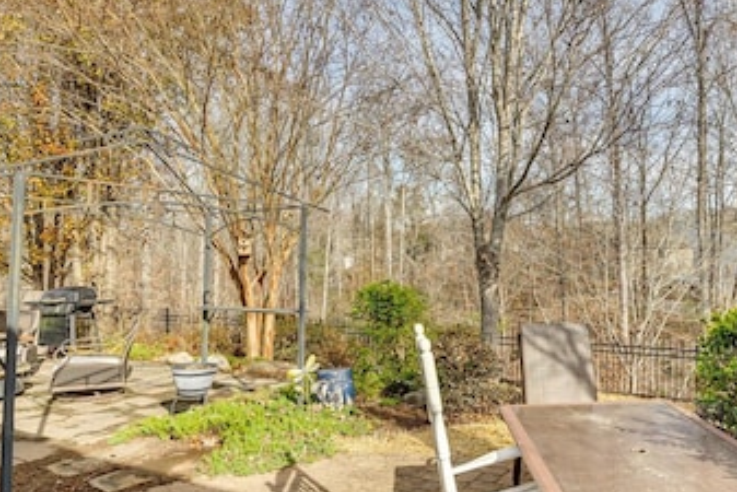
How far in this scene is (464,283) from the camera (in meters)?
14.8

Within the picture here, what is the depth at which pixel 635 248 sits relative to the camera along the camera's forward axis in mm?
10389

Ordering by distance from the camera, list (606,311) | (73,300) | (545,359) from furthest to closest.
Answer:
(606,311) → (73,300) → (545,359)

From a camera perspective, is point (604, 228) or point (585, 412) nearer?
point (585, 412)

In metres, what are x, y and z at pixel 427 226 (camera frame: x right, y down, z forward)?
(1.79, -0.56, 16.44)

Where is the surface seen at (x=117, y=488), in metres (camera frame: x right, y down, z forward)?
(-1.61, 1.63, 4.40)

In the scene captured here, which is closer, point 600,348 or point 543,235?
point 600,348

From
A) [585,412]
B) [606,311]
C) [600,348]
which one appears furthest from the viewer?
[606,311]

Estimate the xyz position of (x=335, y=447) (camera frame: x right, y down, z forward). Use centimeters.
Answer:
(-22, 167, 502)

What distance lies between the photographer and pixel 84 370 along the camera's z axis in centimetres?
710

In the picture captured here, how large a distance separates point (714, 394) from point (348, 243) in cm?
1390

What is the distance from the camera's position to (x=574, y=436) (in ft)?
9.24

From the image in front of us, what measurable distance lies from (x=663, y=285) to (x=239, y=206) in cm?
722

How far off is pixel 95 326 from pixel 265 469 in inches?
269

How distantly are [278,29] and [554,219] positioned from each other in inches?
265

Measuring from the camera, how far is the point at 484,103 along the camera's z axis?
6069mm

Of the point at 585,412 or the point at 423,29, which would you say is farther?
the point at 423,29

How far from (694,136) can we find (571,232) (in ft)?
10.3

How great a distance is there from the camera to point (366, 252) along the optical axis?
17.3m

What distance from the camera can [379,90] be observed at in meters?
8.57

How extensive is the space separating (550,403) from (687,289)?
8009 mm

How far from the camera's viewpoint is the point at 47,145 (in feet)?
32.5

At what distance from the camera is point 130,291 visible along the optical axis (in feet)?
41.8
